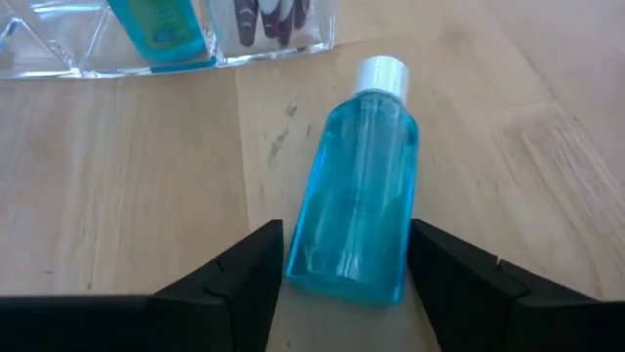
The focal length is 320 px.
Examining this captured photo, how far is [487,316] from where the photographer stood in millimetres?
63

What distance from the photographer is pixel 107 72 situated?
0.430ft

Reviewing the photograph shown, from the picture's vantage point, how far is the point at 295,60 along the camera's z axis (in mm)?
131

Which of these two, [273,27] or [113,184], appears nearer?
[113,184]

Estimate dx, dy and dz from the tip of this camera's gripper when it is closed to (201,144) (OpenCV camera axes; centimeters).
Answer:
(-5.1, -3.0, 0.3)

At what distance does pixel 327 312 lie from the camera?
0.280 ft

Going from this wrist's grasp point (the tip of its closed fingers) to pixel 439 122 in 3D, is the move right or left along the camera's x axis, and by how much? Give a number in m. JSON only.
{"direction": "right", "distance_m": 0.036}

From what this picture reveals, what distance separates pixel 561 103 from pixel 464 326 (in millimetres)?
100

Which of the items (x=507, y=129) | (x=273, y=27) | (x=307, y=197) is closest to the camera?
(x=307, y=197)

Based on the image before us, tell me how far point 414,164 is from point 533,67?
0.080 meters

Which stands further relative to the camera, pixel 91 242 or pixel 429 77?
pixel 429 77

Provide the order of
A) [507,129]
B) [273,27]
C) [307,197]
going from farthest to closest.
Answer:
[273,27]
[507,129]
[307,197]

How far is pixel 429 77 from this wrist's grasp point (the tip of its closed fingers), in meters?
0.071

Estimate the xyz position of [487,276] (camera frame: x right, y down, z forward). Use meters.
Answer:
(0.036, 0.021, 0.065)

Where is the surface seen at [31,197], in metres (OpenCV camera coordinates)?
(-0.095, 0.007, 0.104)

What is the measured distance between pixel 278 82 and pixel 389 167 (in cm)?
6.2

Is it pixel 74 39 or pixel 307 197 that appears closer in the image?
pixel 307 197

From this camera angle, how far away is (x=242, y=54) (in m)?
0.138

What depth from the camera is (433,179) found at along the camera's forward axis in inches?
4.14

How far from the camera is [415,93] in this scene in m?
0.122

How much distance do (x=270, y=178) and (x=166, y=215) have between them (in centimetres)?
3.5

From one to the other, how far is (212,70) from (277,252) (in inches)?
3.26

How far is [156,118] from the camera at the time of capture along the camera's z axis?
11.8 centimetres

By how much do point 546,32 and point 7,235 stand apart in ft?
0.724

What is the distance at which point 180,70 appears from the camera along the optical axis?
13.1 cm

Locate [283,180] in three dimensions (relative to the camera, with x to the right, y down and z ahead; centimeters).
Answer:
(-1.0, 0.1, 10.2)

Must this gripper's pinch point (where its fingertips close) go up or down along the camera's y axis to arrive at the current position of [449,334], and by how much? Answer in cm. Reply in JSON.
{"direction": "down", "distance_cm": 2.1}
